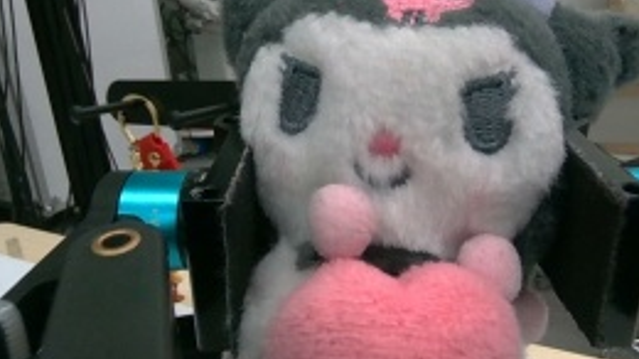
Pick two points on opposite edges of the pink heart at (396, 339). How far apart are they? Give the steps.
Actual span ≈ 2.7 cm
Edges: (269, 339), (519, 339)
Span in pixels = 519 - 269 = 250 px
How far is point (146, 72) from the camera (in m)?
2.295
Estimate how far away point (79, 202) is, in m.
1.360
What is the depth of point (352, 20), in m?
0.070
